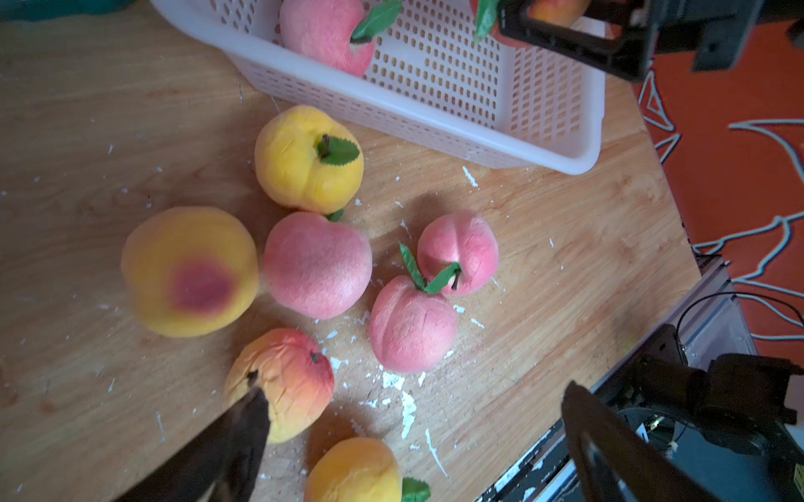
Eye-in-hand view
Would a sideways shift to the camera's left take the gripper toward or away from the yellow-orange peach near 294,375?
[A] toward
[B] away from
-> [A] toward
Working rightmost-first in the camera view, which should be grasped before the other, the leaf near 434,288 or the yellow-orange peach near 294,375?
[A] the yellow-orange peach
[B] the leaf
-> [B] the leaf
